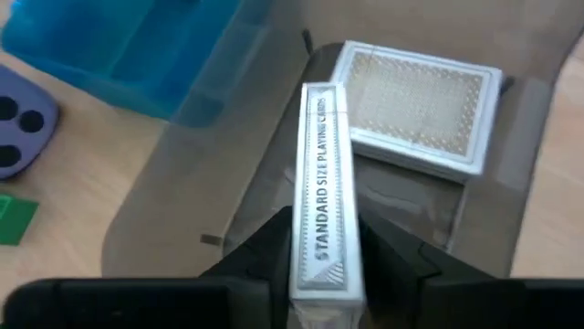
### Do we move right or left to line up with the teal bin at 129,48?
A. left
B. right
A.

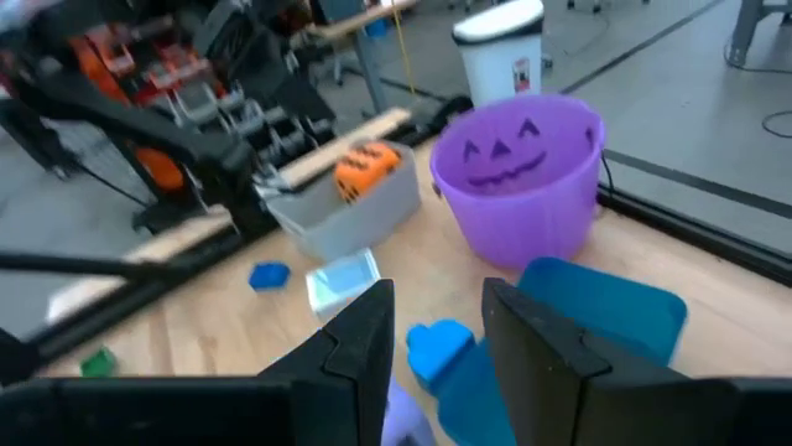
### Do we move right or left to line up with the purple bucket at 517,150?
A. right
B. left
A.

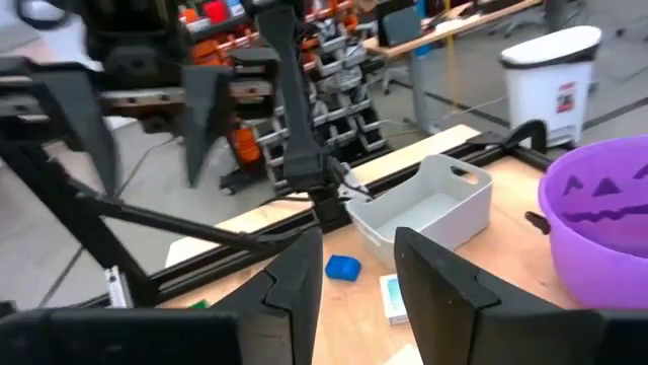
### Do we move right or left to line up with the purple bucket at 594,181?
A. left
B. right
B.

